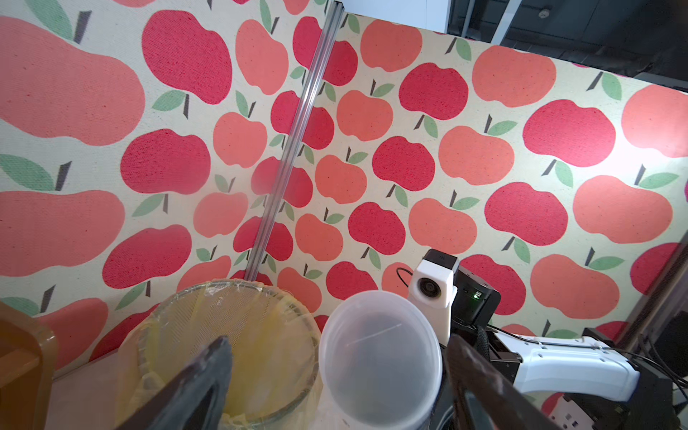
Gripper-to-translucent lid at (381, 356) alignment offset, please.
A: left 2 cm, up 3 cm B: left 2 cm, down 3 cm C: right 2 cm, down 3 cm D: right 2 cm, up 3 cm
Answer: C: right 2 cm, down 3 cm
Say the depth of the translucent lid at (381, 356).
A: 125 cm B: 12 cm C: 57 cm D: 26 cm
Answer: B: 12 cm
